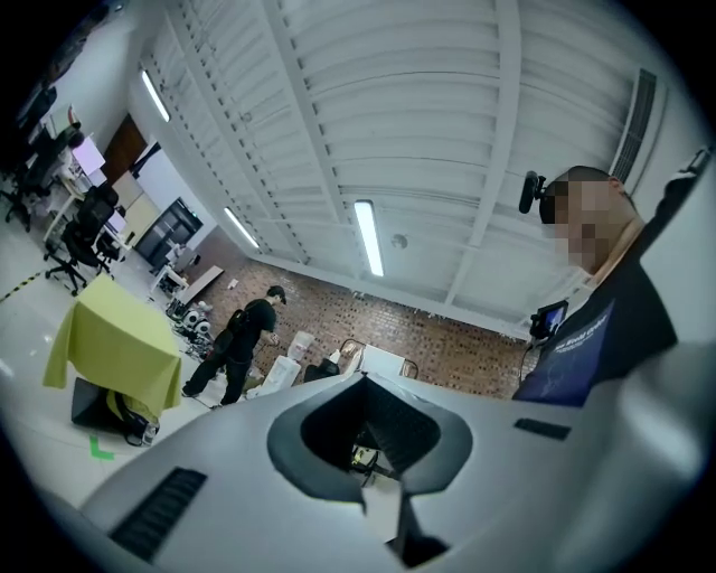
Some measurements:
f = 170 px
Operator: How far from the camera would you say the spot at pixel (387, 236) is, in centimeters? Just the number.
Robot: 238.6
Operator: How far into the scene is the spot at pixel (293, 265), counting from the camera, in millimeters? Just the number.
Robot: 4018
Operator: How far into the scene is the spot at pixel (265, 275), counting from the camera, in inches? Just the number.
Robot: 159.9
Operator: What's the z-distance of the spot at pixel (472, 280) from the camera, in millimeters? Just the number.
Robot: 2257
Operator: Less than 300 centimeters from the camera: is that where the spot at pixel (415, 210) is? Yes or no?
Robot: Yes
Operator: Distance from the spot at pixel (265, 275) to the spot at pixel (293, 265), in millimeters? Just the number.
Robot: 840
